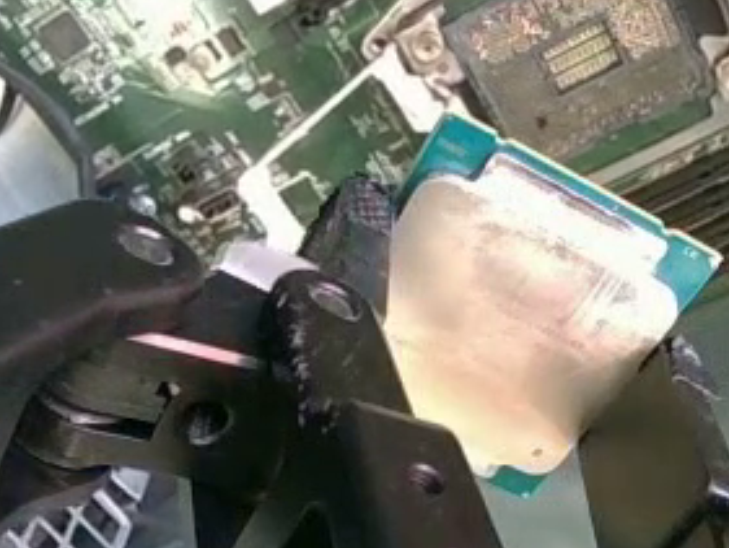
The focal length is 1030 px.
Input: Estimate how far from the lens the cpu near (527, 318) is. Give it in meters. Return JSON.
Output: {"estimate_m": 0.144}
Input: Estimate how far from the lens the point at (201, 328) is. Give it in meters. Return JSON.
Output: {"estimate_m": 0.109}
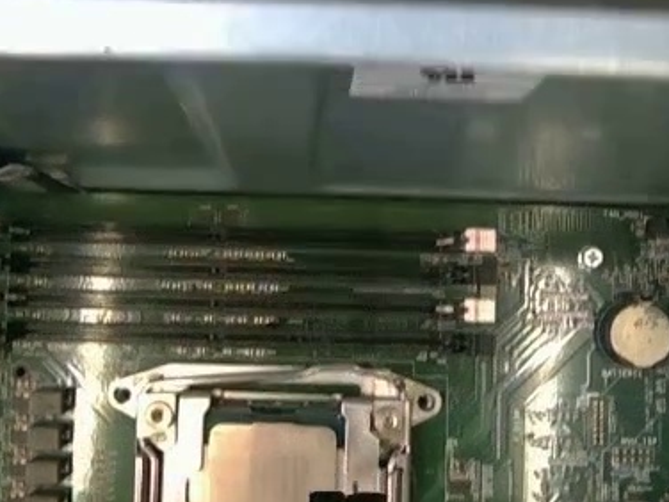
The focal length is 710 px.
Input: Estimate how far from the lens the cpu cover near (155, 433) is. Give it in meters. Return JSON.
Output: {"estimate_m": 0.210}
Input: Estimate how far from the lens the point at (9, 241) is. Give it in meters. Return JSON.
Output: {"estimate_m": 0.209}
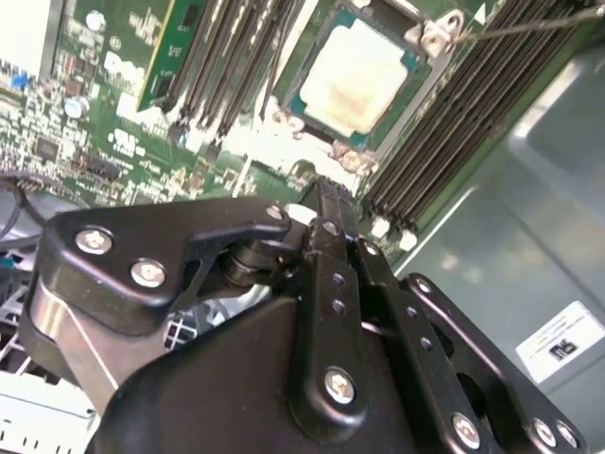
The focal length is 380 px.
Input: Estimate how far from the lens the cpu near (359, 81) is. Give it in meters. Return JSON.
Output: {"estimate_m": 0.184}
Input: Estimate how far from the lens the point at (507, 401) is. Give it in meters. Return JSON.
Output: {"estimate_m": 0.087}
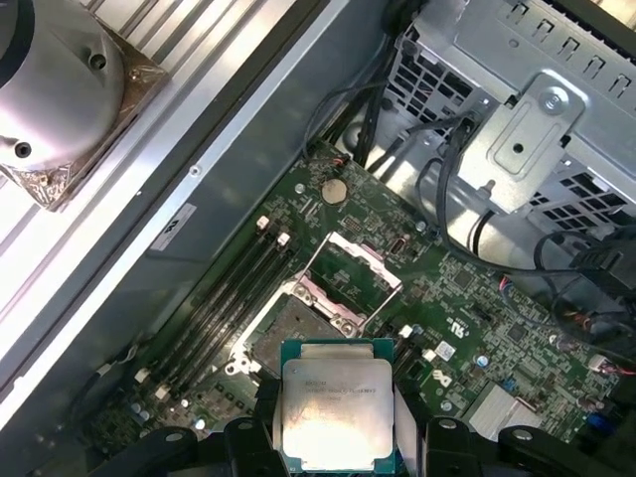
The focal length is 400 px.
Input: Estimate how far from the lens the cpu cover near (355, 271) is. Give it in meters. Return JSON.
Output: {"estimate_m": 0.312}
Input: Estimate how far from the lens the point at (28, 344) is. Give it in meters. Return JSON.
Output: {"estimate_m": 0.163}
